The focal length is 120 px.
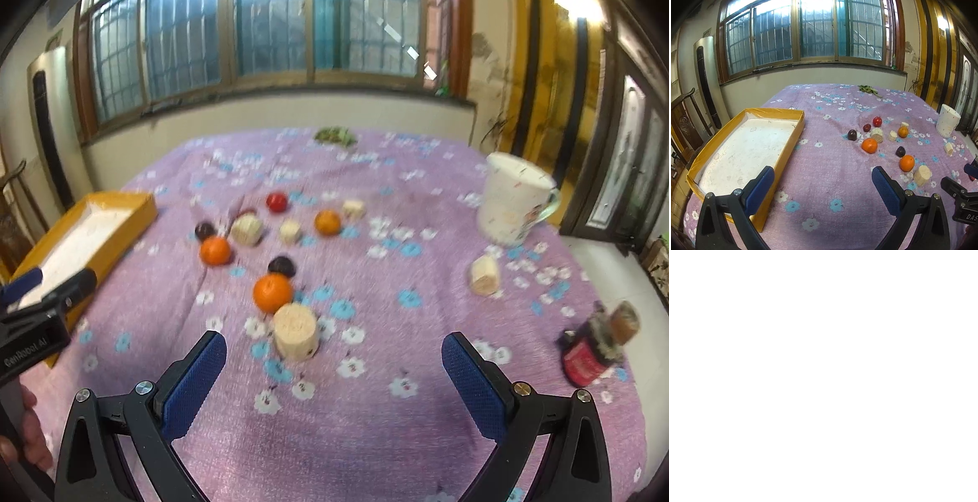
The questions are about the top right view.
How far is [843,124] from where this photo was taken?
1.074ft

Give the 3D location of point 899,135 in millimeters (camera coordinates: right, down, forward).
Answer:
(217, 8, 281)

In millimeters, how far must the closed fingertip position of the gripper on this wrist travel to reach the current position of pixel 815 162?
106

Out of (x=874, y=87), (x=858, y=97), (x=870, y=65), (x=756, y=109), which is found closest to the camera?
(x=756, y=109)

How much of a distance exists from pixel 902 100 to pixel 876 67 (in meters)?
0.851

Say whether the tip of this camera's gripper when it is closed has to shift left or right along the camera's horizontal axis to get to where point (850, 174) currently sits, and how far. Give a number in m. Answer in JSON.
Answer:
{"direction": "right", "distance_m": 0.052}

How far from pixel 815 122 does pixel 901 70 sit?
1413 mm

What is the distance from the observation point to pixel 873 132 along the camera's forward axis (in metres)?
0.263

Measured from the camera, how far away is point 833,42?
3.684ft

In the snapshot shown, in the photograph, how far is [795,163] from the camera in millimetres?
232

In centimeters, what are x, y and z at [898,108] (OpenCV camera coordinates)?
(32.8, -10.4, 42.9)

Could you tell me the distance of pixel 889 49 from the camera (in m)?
1.059

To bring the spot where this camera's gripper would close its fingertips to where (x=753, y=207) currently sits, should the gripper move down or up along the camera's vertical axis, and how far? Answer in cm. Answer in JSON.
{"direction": "down", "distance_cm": 1.8}

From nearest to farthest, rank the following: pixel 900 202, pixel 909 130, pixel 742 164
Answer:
pixel 900 202, pixel 742 164, pixel 909 130

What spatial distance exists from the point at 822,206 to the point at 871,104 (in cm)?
43.0

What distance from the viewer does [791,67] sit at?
120.0cm

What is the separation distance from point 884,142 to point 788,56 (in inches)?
61.93

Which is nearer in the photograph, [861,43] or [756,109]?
[756,109]

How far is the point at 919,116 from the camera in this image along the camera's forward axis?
37.9cm

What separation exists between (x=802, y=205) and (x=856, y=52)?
159.1 cm

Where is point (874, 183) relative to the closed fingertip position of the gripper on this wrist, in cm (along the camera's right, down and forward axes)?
(5.1, 1.5, -3.1)

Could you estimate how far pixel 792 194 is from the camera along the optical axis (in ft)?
0.579

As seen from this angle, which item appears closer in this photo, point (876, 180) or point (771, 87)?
point (876, 180)

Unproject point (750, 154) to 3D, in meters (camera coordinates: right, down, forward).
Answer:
(-0.172, 0.054, 0.240)

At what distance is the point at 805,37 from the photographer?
110.9 centimetres

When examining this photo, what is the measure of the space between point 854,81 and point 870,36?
71.1 centimetres

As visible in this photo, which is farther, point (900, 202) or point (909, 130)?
point (909, 130)
